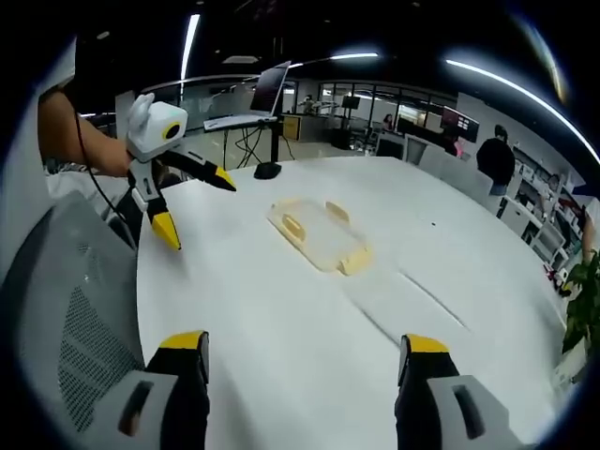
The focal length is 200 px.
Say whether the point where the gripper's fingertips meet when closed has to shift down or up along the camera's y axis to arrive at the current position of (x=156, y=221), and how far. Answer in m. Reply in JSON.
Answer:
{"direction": "up", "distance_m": 0.077}

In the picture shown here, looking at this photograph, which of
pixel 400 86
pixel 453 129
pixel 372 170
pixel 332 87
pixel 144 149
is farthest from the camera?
pixel 332 87

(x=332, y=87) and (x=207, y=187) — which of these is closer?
(x=207, y=187)

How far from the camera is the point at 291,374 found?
15.6 centimetres

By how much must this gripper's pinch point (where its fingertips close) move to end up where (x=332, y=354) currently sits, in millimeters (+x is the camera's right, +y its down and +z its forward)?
(20, 62, 48)

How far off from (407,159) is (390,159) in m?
1.02

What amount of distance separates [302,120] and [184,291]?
468.5 cm

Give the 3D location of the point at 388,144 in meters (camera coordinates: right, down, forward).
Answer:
(1.826, -1.996, 3.514)

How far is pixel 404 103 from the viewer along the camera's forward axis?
3702mm

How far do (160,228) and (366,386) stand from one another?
0.28 m

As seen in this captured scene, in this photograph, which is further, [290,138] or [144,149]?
[290,138]

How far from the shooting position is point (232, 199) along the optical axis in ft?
1.35

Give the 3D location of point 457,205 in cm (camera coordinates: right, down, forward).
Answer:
(58.2, -12.7, 55.8)

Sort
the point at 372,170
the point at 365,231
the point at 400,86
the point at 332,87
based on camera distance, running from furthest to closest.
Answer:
1. the point at 332,87
2. the point at 400,86
3. the point at 372,170
4. the point at 365,231

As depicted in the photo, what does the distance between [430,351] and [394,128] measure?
517.9 centimetres

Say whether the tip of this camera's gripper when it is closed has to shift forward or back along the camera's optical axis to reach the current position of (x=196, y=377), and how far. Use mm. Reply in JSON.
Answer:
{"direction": "back", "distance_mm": 70}

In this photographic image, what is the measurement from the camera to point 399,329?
0.650 ft

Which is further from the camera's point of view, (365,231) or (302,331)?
(365,231)

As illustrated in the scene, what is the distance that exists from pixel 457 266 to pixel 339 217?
0.837 feet

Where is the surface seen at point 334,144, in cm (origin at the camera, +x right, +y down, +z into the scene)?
(81.9, -238.2, 449.9)

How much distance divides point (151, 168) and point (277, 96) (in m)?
0.56

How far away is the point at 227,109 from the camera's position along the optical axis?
442.3 cm

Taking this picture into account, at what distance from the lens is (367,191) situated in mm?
503

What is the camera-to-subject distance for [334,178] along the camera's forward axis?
1.824 ft

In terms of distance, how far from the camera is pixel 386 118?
13.079ft

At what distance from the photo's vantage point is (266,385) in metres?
0.14

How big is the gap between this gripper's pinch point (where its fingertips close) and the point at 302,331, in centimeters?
8.0
